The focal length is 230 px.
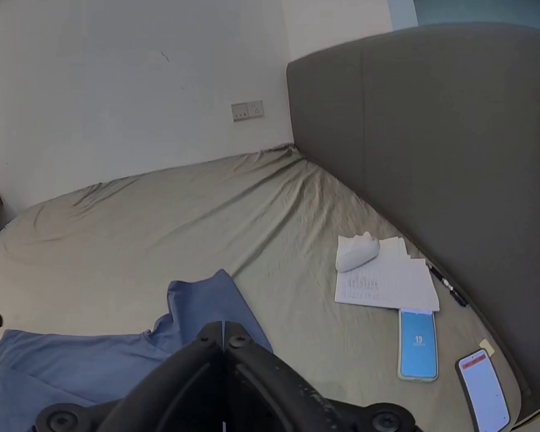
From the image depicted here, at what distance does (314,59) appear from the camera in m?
0.788

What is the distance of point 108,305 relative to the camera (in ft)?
1.352

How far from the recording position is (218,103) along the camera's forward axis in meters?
1.183

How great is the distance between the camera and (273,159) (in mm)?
1197

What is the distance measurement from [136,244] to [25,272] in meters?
0.481

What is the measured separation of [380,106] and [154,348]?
0.729 meters

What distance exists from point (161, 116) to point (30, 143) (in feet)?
3.186

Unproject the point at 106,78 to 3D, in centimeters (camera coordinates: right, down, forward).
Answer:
(-87.1, -79.0, 93.7)

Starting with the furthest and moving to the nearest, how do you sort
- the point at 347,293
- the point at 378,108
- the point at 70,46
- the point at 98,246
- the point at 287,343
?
1. the point at 70,46
2. the point at 98,246
3. the point at 378,108
4. the point at 347,293
5. the point at 287,343

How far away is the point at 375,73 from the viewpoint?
19.44 inches

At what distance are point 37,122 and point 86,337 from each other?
148.3 centimetres

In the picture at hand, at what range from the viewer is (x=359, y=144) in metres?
0.680

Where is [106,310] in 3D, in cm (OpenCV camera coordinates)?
(-35.3, 21.1, 40.0)

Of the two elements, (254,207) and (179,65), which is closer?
(254,207)

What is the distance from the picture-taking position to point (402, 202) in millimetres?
540

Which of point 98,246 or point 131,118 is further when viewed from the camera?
point 131,118

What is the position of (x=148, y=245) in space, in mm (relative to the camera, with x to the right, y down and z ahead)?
(-353, 85, 615)

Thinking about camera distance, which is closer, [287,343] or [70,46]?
[287,343]

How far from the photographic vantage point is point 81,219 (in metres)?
0.804

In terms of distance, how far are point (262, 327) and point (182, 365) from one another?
0.346 meters

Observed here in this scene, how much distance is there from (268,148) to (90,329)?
1262mm

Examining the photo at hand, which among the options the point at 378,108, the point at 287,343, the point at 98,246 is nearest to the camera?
the point at 287,343

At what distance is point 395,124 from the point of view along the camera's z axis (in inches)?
19.42
